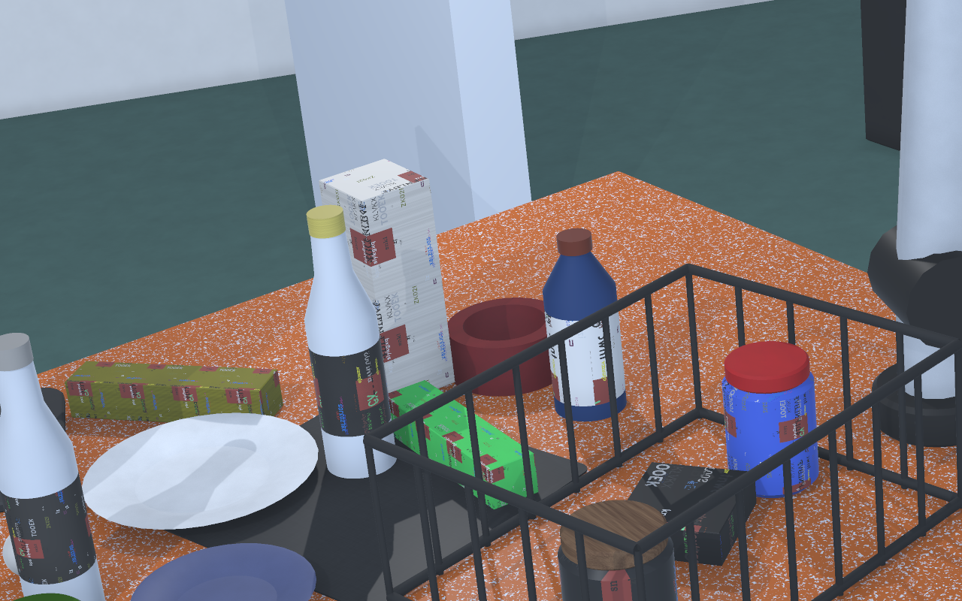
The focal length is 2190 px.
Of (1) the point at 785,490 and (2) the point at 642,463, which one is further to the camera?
(2) the point at 642,463

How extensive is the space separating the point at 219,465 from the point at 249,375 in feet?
0.37

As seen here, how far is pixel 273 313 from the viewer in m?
2.18

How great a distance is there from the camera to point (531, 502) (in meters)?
1.49

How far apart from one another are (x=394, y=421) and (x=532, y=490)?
17.4cm

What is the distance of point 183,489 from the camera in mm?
1855

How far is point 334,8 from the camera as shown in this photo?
3.74m

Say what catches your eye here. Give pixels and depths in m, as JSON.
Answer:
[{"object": "box", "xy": [457, 443], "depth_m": 1.806}, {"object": "plate", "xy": [200, 471], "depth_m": 1.882}]

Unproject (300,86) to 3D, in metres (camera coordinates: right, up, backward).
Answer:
(-0.325, 0.386, -3.951)

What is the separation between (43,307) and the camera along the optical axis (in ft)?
12.96

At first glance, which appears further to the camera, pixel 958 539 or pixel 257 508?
pixel 257 508

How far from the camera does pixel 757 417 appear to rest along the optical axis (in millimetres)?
1708

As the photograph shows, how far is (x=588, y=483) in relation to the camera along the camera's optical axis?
179.0 cm

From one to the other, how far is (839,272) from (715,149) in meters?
2.20

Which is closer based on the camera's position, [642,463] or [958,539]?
[958,539]

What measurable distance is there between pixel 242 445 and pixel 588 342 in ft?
1.04

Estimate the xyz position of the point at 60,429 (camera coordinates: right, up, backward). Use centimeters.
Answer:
(-31.6, -9.7, -164.8)

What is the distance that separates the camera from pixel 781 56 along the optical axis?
187.79 inches
